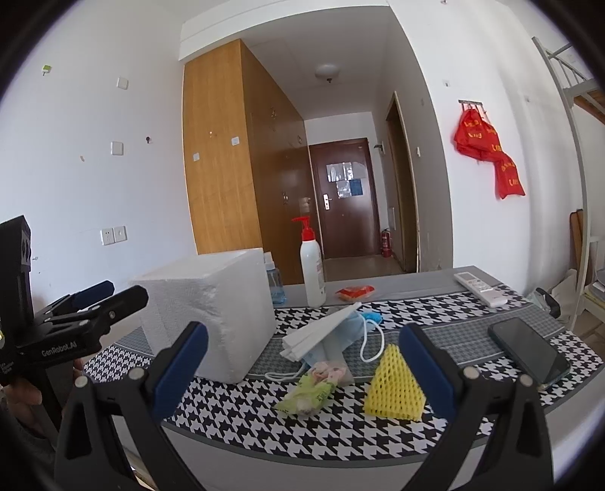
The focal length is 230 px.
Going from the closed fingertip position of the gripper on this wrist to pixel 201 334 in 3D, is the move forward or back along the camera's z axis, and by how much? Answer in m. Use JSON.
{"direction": "back", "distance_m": 0.031}

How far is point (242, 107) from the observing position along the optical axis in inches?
54.52

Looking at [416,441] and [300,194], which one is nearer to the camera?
[416,441]

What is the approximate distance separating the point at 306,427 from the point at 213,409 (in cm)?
11.9

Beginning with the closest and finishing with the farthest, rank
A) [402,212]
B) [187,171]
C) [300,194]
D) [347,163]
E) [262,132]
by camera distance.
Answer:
[187,171] → [262,132] → [402,212] → [300,194] → [347,163]

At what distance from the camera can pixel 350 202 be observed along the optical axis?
12.437 feet

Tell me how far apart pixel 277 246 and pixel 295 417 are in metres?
1.713

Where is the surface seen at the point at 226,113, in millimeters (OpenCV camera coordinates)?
(-569, -1071, 1413)

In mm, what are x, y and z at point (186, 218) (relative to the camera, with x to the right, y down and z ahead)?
(-894, -300, 1604)

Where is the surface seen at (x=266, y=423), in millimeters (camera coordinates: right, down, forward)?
(-40, 185, 207)

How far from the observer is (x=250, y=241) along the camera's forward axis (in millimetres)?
1609

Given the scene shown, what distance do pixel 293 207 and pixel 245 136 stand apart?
1.131 m

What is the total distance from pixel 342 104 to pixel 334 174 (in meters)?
1.222

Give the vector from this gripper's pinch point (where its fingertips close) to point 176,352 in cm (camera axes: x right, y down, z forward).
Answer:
(-5.3, 0.2, -5.1)

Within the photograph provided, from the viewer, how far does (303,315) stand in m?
0.474

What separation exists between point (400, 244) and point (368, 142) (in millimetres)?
1879

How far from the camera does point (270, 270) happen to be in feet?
1.778

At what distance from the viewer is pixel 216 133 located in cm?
146.7

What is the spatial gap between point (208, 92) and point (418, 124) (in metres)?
1.670

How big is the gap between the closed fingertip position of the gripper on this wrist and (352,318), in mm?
180

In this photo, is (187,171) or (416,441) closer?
(416,441)

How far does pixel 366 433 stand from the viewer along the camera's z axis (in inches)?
6.92

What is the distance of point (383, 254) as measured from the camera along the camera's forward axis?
3.667 meters

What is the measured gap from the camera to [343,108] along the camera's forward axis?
3.187 metres

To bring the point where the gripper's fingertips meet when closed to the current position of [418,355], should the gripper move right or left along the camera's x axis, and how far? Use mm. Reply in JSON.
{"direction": "right", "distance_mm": 48}

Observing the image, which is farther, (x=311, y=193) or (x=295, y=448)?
(x=311, y=193)

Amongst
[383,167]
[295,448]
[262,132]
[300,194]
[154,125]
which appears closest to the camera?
[295,448]
